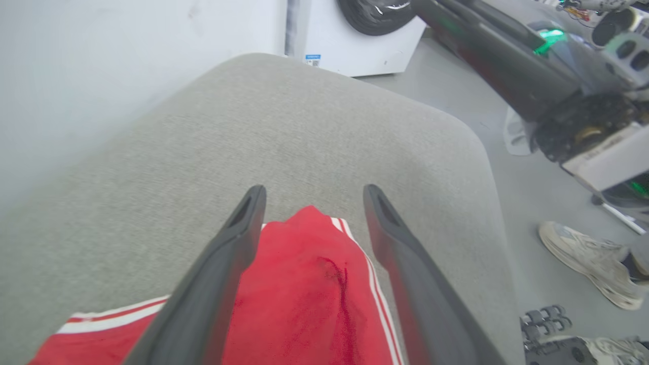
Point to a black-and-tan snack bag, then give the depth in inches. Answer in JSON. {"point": null, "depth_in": null}
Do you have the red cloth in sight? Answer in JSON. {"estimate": true}
